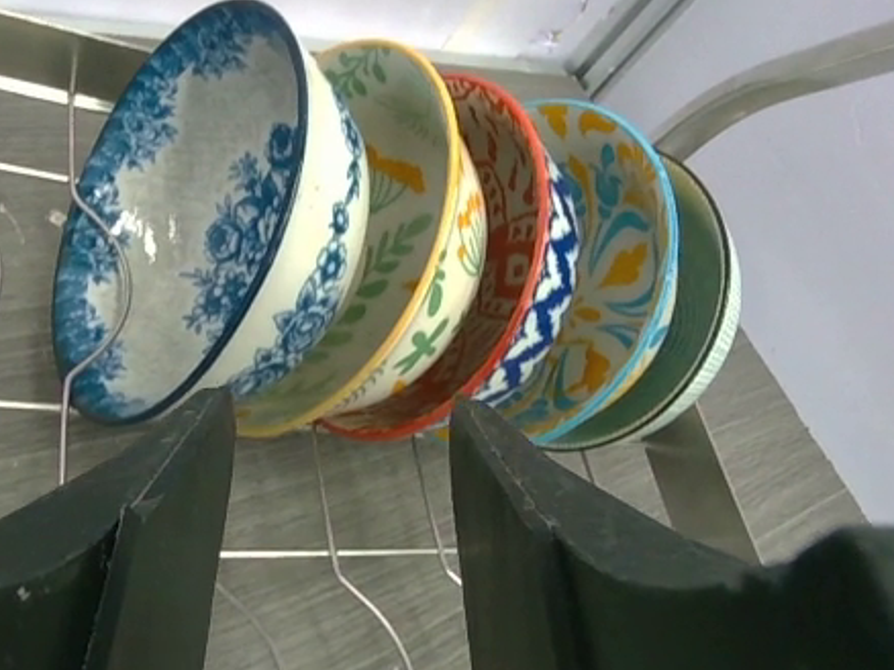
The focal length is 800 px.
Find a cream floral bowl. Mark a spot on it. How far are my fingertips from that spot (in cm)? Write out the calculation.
Where the fingertips would meet: at (337, 405), depth ≈ 14.9 cm
Cream floral bowl: at (401, 315), depth ≈ 19.4 cm
Ahead = object depth − fingertip depth = 19.4 − 14.9 = 4.5 cm
Right of the fingertips ≈ 1.5 cm
Down from the fingertips ≈ -1.7 cm
Distance = √(ahead² + right² + down²) = √(4.5² + 1.5² + (-1.7)²) = 5.0 cm
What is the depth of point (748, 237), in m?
0.550
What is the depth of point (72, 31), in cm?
32.7
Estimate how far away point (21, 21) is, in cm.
31.9
